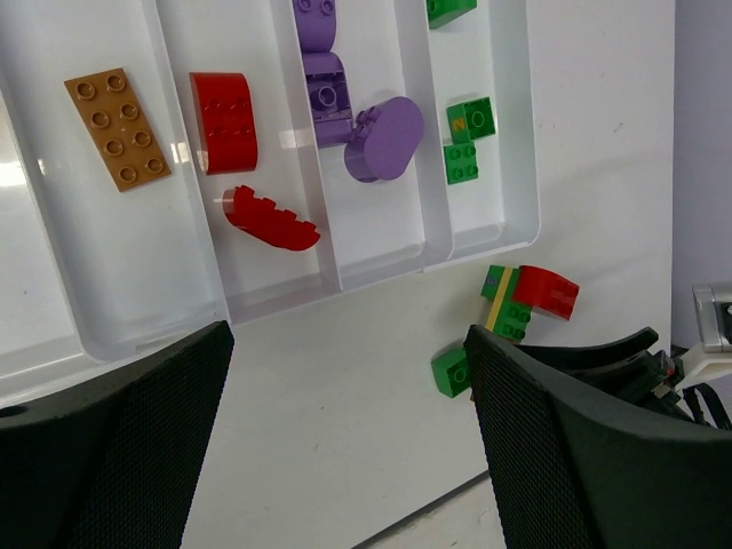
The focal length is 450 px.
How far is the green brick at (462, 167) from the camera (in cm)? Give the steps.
Physical span ~ 3.0 cm
Edge pixels: (459, 145), (464, 181)
Span in pixels = sqrt((464 - 459)**2 + (181 - 145)**2) = 36 px
Depth = focal length * physical span / span in pixels = 450 * 3.0 / 36 = 37.5 cm
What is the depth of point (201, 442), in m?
0.125
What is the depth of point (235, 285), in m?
0.308
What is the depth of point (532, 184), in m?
0.396
